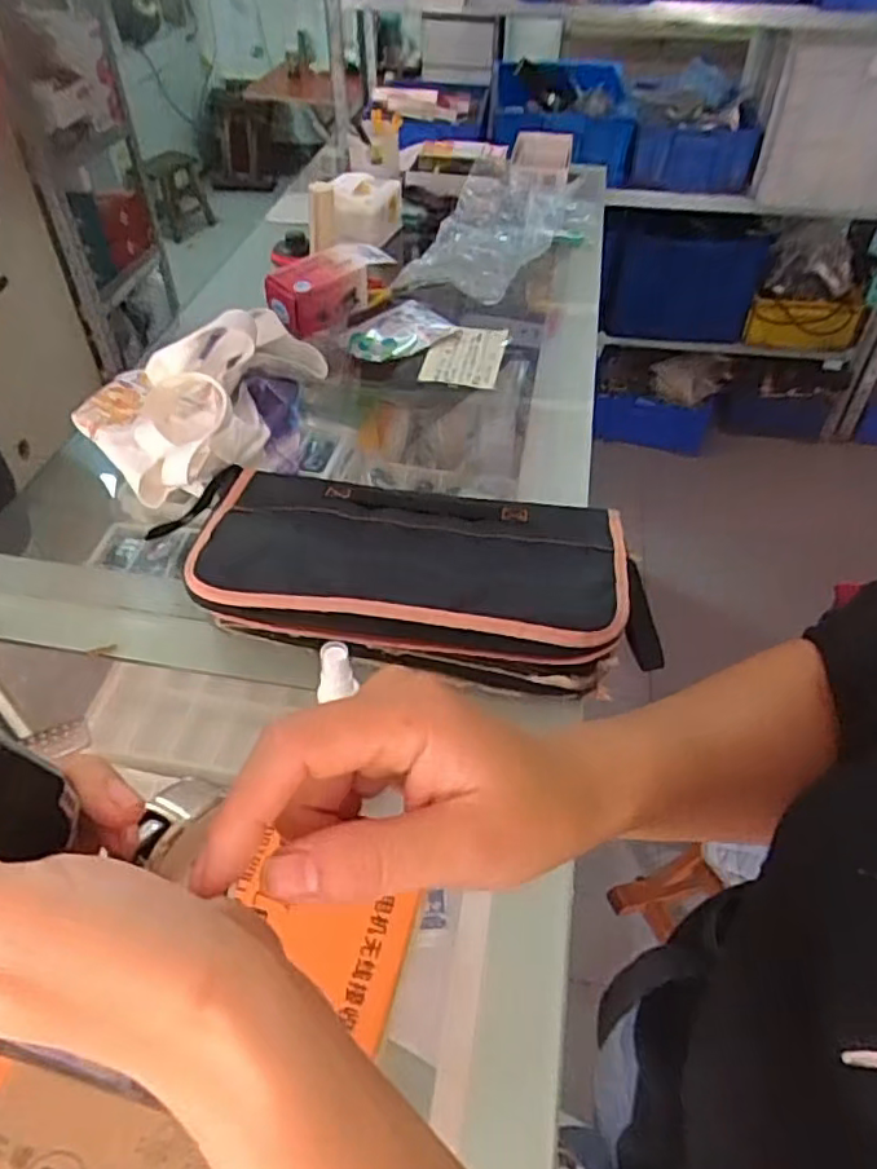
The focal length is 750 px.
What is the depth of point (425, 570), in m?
0.543
